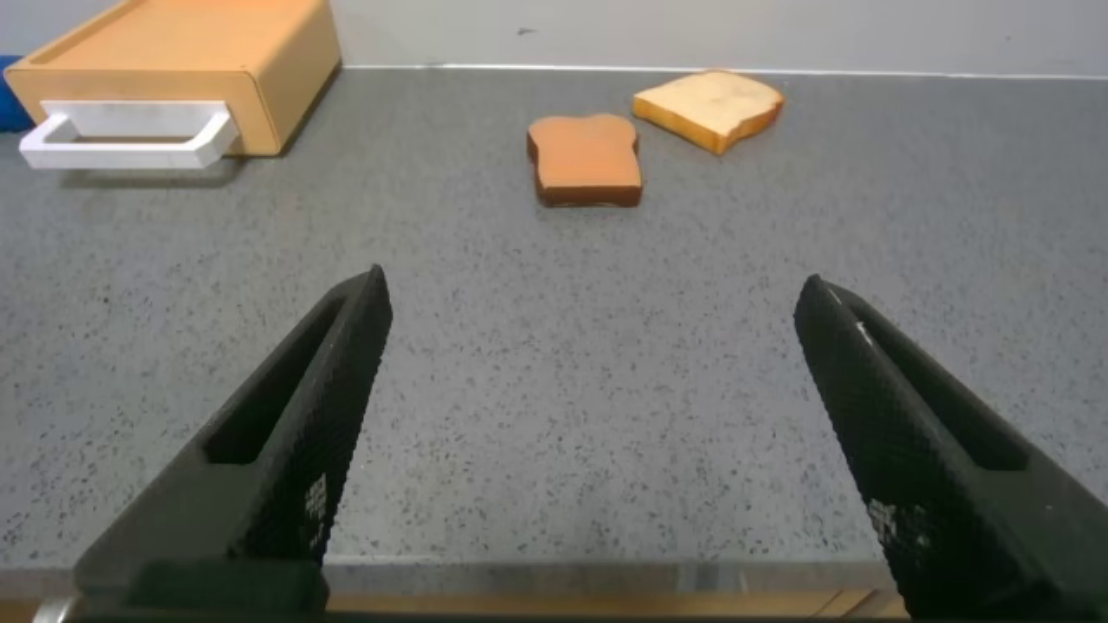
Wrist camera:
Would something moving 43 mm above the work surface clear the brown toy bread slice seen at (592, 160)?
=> yes
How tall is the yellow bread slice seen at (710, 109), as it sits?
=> about 20 mm
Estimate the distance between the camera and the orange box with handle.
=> about 467 mm
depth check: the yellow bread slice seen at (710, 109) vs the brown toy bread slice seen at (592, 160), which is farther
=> the yellow bread slice
